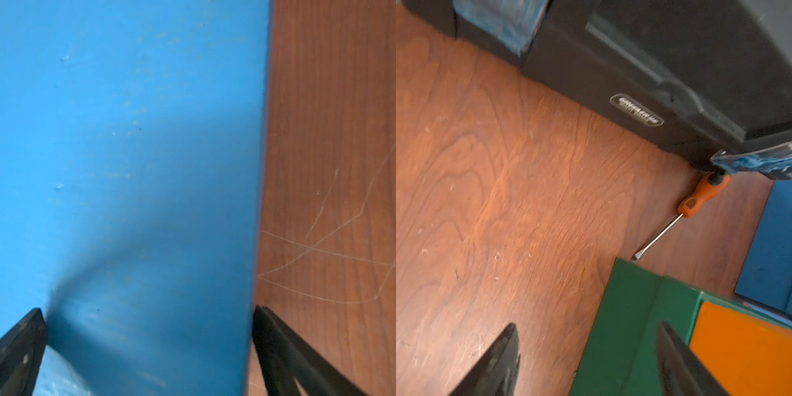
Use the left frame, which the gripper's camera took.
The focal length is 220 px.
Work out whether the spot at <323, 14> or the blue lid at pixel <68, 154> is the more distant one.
spot at <323, 14>
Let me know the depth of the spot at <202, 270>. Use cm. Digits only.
7.5
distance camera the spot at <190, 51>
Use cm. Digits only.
8.2
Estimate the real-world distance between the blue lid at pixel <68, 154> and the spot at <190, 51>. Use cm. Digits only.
6.3
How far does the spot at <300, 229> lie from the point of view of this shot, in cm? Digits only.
17.7
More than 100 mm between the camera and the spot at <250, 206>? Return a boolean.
false
